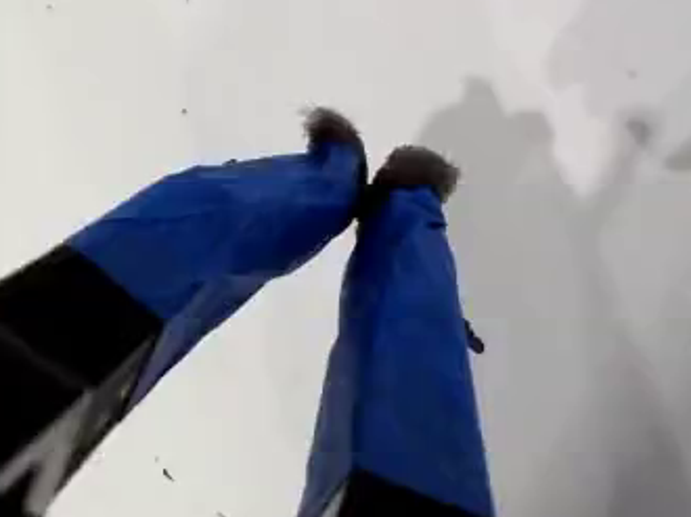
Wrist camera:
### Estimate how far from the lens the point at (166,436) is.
About 254 millimeters.

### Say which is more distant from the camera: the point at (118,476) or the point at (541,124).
The point at (118,476).

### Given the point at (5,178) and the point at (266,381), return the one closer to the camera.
The point at (266,381).

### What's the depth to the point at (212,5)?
About 235 millimeters.

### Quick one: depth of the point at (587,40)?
About 179 millimeters.

